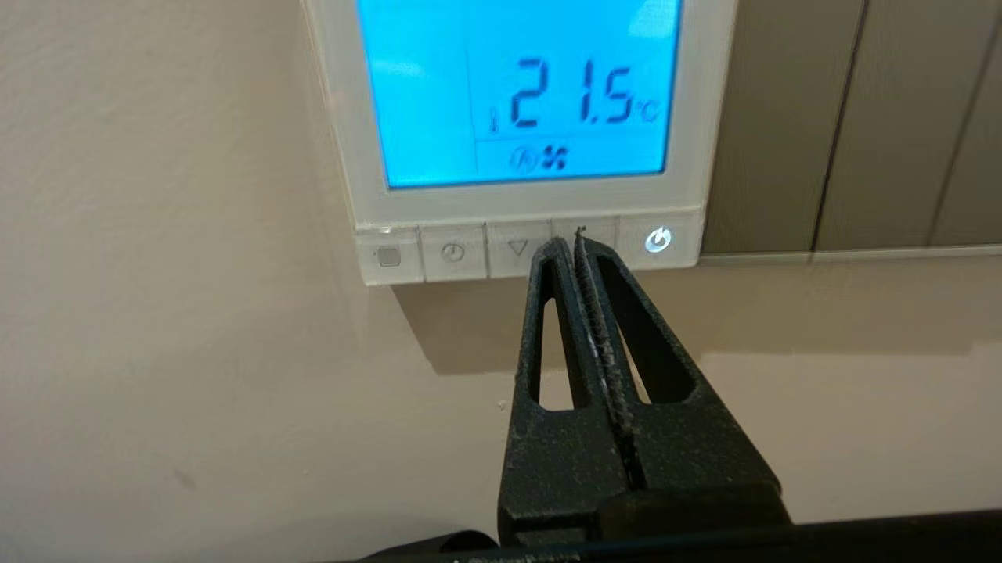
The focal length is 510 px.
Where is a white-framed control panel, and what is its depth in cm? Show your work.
Pixel: (709, 118)
Edge pixels: (337, 143), (715, 143)
Span in pixels = 715 - 337 = 378 px
Actual span: about 8.2 cm
Depth = focal length * actual span / span in pixels = 510 * 8.2 / 378 = 11.1 cm
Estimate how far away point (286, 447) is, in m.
0.176
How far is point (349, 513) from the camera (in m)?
0.193
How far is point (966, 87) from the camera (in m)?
0.107
